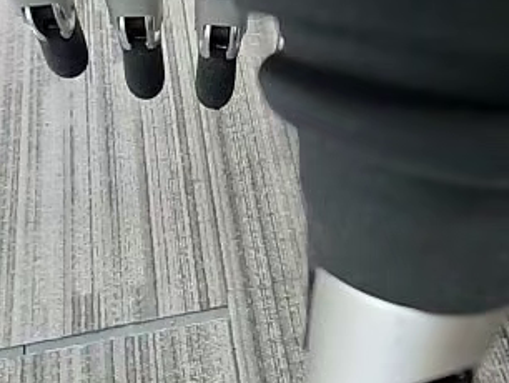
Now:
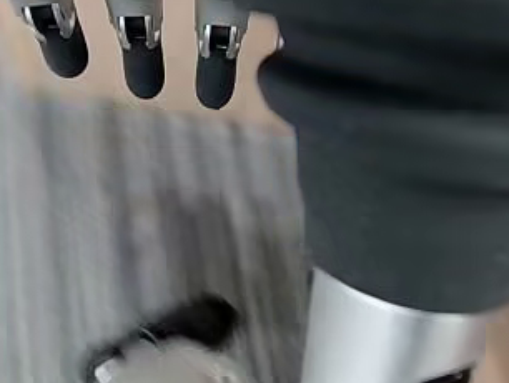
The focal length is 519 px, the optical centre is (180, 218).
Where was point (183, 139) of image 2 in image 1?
out of view
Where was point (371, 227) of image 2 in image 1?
on the gripper
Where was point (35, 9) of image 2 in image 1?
on the gripper
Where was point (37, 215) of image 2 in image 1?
hidden
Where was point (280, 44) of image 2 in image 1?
on the gripper
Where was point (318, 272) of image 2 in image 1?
on the gripper
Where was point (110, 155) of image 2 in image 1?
hidden
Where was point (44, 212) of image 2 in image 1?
hidden
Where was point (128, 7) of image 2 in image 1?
on the gripper
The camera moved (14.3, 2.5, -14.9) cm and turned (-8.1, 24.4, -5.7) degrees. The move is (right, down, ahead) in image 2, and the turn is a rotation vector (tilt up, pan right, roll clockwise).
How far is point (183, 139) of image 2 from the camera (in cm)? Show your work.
Match in image 1: out of view, so can't triangulate
Estimated depth ≈ 70.2 cm
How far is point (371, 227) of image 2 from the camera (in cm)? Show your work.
Match in image 1: it moves with the camera, so can't triangulate
Estimated depth ≈ 6.0 cm
